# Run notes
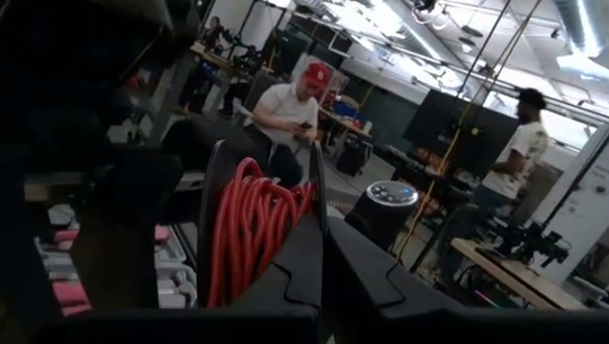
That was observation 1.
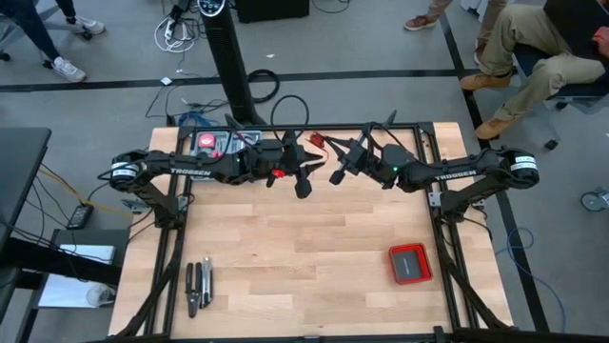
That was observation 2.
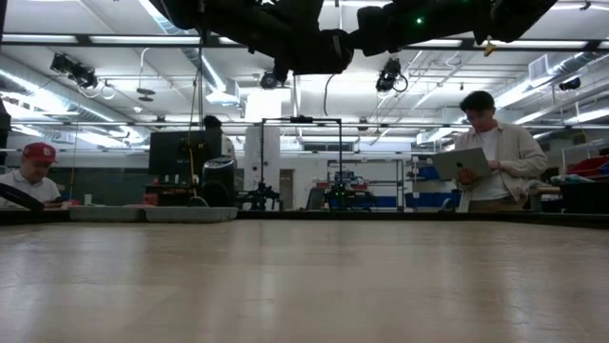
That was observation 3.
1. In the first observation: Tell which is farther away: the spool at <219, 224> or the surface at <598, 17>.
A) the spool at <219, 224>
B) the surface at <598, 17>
B)
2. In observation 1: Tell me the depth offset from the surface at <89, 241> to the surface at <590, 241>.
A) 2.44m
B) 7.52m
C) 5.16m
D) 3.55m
D)
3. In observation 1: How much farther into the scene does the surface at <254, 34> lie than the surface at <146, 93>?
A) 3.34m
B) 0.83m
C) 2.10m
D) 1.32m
C)
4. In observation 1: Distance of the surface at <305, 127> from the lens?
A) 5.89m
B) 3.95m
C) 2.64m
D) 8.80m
C)
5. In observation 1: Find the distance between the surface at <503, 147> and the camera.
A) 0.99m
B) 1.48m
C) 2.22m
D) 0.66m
C)
